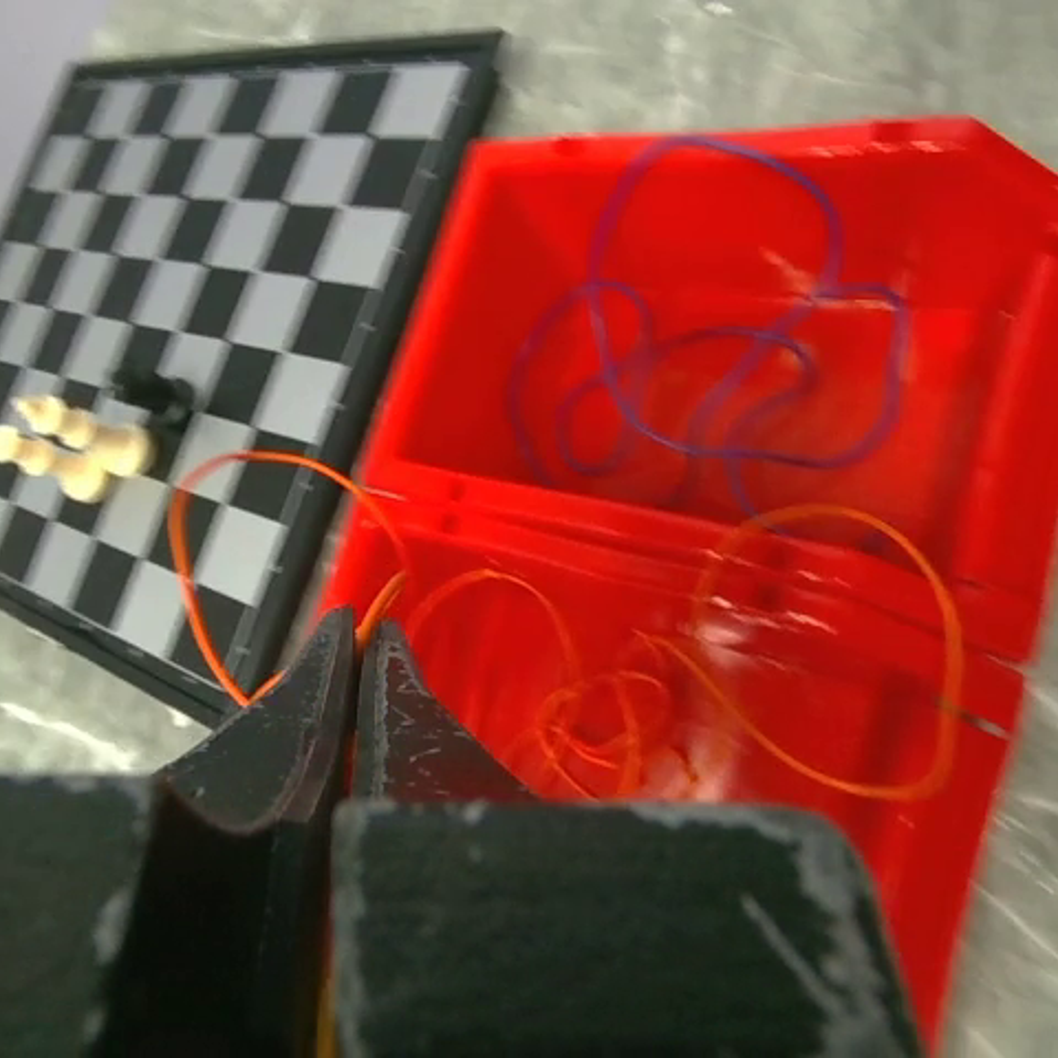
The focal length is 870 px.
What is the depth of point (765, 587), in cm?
20.1
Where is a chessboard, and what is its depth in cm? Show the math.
Position in the image: (221, 219)
Endpoints: (52, 636), (299, 49)
Size in the image = √((299 − 52)² + (636 − 49)²) = 637 px
Physical size ≈ 31.4 cm
Depth = focal length × physical size ÷ size in the image = 870 × 31.4 ÷ 637 = 42.9 cm
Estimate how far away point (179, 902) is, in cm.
4.1
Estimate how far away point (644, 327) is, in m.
0.316
